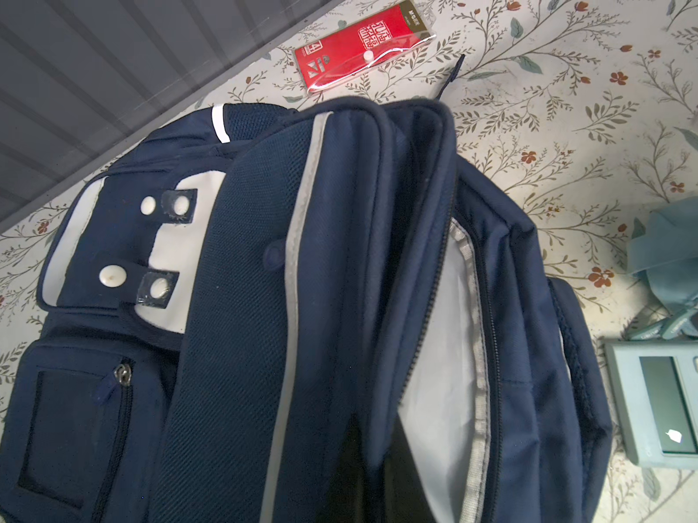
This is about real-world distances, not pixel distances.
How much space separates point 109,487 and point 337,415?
19.8cm

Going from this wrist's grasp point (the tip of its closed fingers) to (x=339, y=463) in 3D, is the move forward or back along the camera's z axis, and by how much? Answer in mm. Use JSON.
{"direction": "back", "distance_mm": 22}

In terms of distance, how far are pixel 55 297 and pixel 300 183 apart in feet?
0.80

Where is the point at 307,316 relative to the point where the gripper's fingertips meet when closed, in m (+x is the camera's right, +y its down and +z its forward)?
(-0.023, -0.030, 0.028)

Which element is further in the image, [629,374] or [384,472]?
[629,374]

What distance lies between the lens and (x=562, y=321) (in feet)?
0.60

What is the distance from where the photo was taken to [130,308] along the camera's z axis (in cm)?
22.2

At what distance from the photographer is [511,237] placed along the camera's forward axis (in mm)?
180

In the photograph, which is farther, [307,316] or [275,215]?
[275,215]

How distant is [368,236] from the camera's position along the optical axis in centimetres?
9.9

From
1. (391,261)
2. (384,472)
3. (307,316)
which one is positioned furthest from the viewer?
(307,316)

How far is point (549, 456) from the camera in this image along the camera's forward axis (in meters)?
0.15

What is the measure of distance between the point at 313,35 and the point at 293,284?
40.8cm

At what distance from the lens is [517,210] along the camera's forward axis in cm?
17.9

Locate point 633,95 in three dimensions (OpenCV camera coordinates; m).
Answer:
(0.291, -0.158, 0.277)

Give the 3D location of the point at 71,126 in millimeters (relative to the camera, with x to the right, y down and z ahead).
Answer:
(-362, -166, 414)

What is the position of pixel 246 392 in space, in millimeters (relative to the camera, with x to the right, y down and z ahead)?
(-43, 52, 129)

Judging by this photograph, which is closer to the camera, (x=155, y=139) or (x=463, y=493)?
(x=463, y=493)

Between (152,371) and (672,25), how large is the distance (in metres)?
0.57

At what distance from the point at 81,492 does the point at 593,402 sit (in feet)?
1.11

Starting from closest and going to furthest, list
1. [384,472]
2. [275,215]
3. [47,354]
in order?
[384,472] → [275,215] → [47,354]

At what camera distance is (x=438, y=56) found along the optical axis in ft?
1.14

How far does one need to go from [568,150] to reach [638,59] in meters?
0.13

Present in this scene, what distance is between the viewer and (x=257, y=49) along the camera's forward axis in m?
0.45

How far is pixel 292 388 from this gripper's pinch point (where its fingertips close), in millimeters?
38

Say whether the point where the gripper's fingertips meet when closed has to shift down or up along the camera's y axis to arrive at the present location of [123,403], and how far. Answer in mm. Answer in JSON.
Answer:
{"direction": "down", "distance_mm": 39}

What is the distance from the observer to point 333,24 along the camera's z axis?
402 millimetres
